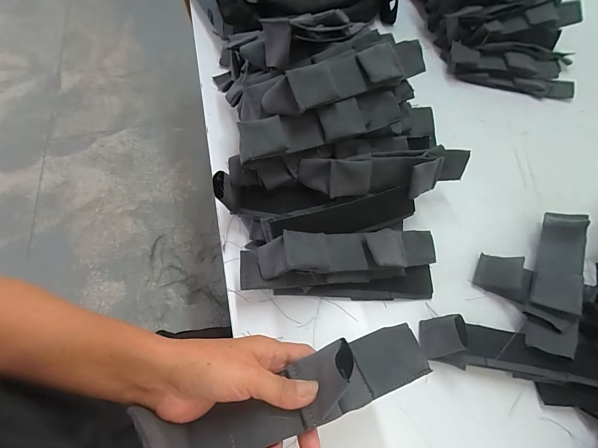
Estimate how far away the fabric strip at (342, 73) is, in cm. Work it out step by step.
Opposite edges: (261, 102), (421, 53)
Physical size ~ 20.0 cm
Size in the image = sqrt((421 - 261)**2 + (102 - 53)**2) = 167 px
Focal length ~ 320 px
Distance from the camera = focal length * physical size / size in the image = 320 * 20.0 / 167 = 38.3 cm
